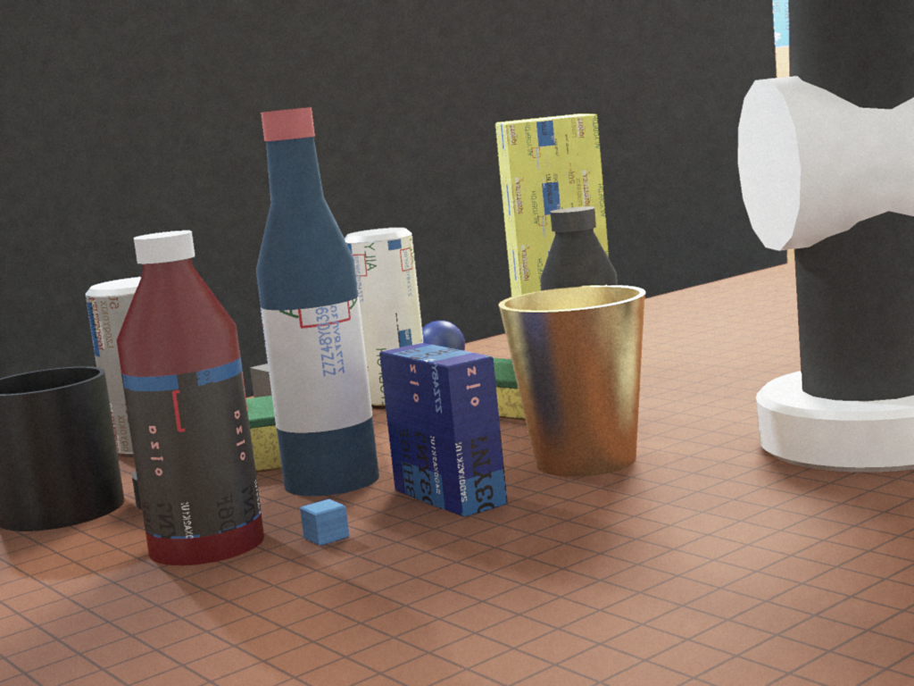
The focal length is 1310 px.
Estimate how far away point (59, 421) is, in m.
0.778
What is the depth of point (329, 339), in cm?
78.2
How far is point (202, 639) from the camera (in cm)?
59.2
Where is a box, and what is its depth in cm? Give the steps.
Position in the image: (444, 427)
Endpoints: (435, 346), (454, 513)
Size in pixels = √((454 − 435)² + (513 − 346)²) = 168 px
Actual size ≈ 9.7 cm
Distance = focal length × actual size ÷ size in pixels = 1310 × 9.7 ÷ 168 = 75.6 cm
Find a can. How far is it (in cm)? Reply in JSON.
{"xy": [386, 297], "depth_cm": 98.9}
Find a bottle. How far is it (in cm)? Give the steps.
Position in the image: (311, 323)
Endpoints: (261, 307), (358, 296)
Size in pixels = √((358 − 261)² + (307 − 296)²) = 98 px
Actual size ≈ 5.8 cm
Distance = focal length × actual size ÷ size in pixels = 1310 × 5.8 ÷ 98 = 77.5 cm
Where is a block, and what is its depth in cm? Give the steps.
Position in the image: (324, 522)
Endpoints: (302, 525), (346, 519)
Size in pixels = √((346 − 302)² + (525 − 519)²) = 44 px
Actual size ≈ 2.5 cm
Distance = focal length × actual size ÷ size in pixels = 1310 × 2.5 ÷ 44 = 74.4 cm
